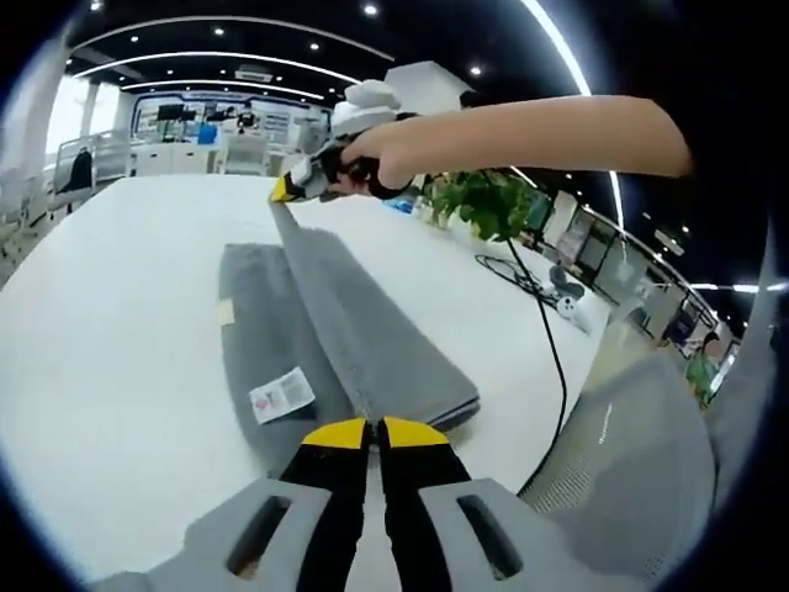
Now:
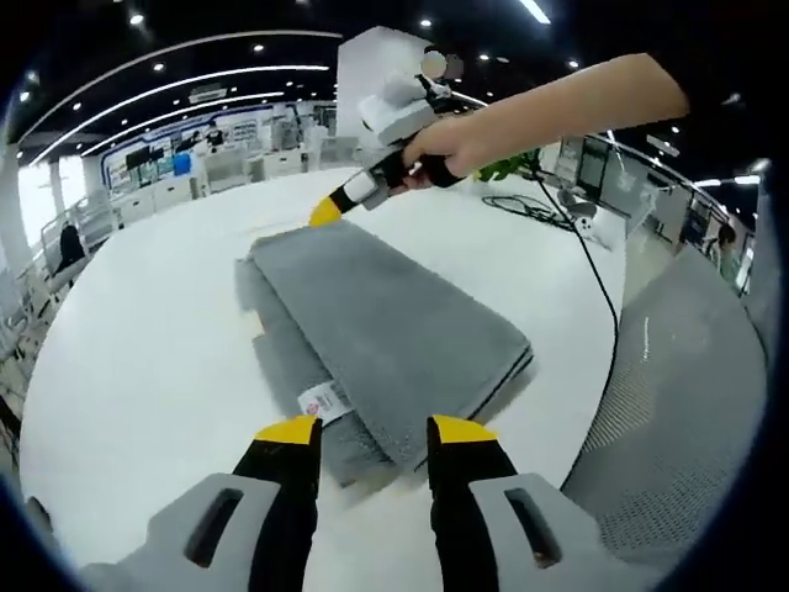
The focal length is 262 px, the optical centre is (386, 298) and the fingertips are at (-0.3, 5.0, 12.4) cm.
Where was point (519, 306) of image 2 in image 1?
[478, 363]
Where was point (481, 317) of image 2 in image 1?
[432, 357]
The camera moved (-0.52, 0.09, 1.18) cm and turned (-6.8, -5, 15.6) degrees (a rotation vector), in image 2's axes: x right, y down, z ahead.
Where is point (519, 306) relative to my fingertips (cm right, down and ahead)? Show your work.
In image 1: (478, 363)
Lens distortion: small
Corrected for the turn = (478, 363) rotated by (6.8, 5, -15.6) degrees = (513, 302)
Shift in x = 513 − 519 = -6 px, too small to triangulate
Depth by eye ≈ 28.3 cm
Right of the camera ≈ 15.9 cm
Down from the camera ≈ 0.9 cm
From the fingertips = (right, down, depth) − fingertips = (15.9, 0.9, 28.3) − (-0.3, 5.0, 12.4) = (16.2, -4.1, 15.9) cm
Between the fingers? no
